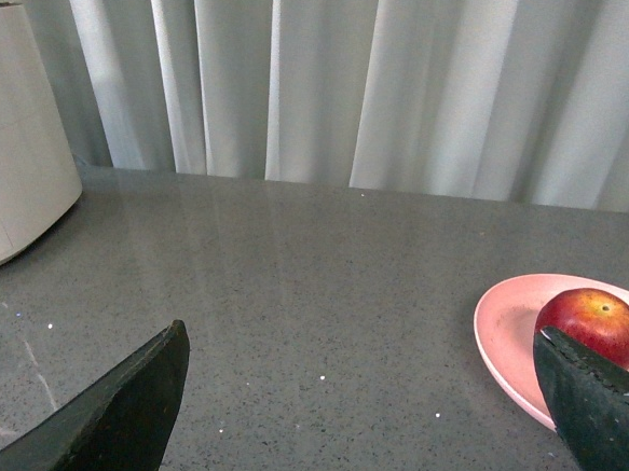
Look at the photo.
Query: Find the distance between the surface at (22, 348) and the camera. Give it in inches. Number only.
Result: 16.6
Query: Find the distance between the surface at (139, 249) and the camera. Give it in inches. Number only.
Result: 22.9
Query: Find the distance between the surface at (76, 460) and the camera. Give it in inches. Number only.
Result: 2.4
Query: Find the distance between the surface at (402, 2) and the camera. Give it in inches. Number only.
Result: 23.0
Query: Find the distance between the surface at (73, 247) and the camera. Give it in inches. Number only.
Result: 23.1
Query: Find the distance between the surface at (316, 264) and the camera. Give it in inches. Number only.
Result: 21.6
